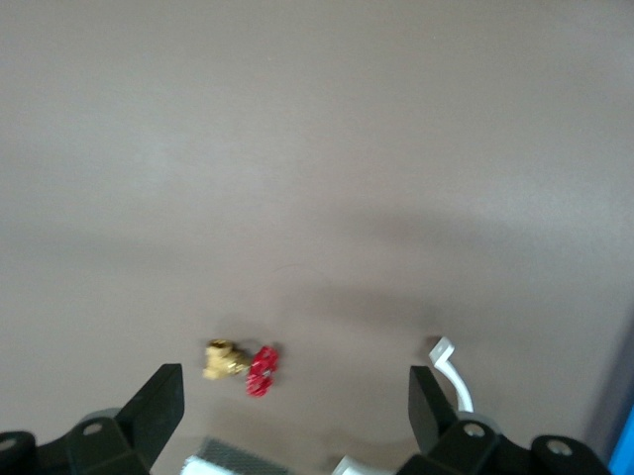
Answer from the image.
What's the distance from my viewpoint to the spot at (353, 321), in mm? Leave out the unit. 411
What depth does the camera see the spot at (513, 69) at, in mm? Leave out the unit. 379
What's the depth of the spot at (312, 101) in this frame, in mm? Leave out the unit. 384
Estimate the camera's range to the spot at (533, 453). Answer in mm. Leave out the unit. 97
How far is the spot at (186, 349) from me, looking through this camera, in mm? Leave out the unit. 417
